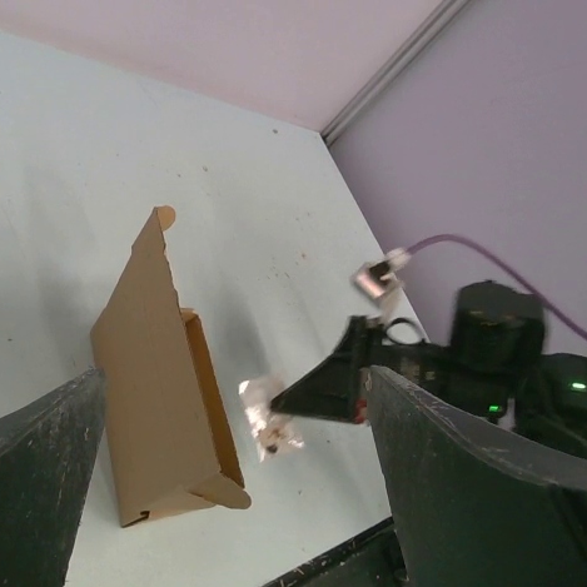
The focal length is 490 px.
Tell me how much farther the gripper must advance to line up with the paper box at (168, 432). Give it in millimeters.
57 mm

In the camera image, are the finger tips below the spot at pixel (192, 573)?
no

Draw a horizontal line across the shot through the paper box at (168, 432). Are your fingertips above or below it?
above

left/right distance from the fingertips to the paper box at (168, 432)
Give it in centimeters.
left: 4.5 cm

